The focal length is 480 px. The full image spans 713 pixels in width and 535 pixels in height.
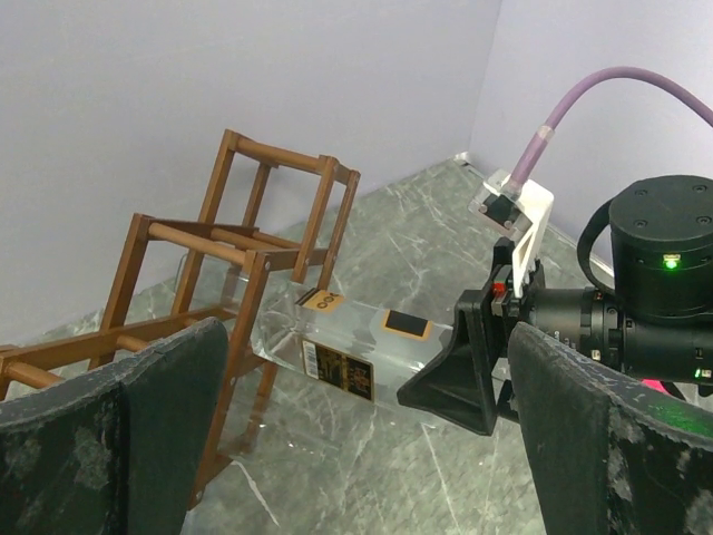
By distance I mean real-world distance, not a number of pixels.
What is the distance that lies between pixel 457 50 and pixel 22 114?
0.604 m

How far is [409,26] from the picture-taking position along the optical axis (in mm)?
691

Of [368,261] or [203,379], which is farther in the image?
[368,261]

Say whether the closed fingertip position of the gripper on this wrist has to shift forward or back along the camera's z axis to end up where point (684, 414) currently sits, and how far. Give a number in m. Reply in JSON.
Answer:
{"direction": "back", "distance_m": 0.073}

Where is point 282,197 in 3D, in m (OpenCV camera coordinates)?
(-0.112, -0.106, 0.747)

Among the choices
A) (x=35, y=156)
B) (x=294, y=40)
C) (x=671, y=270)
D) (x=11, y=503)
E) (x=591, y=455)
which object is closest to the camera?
(x=11, y=503)

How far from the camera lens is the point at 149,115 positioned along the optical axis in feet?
1.823

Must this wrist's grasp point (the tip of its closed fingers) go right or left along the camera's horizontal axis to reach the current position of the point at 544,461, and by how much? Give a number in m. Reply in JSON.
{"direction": "right", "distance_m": 0.042}

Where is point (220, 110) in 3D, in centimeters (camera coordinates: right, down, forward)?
(-16.7, -19.2, 60.3)

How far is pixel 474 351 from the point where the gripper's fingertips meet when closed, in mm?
165

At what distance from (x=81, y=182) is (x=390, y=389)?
424 mm

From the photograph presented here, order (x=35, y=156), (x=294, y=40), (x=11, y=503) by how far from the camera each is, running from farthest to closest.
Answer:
(x=294, y=40) > (x=35, y=156) > (x=11, y=503)

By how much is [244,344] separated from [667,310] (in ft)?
1.052

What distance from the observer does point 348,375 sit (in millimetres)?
396

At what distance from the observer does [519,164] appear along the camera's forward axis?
0.285 m

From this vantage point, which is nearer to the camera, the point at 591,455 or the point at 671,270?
the point at 591,455

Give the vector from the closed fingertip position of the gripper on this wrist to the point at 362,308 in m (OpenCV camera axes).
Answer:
(0.003, 0.017, 0.272)

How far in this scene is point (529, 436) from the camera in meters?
0.124

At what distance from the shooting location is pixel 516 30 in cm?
76.4

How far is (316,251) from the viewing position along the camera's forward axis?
0.581 metres

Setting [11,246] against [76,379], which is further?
[11,246]

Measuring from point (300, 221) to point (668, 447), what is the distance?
0.749m

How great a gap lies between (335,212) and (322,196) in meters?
0.297

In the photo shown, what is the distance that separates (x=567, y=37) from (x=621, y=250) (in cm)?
59.1

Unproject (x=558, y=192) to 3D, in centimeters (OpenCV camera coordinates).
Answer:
(35.7, -13.3, 82.8)

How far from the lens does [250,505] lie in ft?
1.626

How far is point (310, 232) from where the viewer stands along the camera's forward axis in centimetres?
51.3
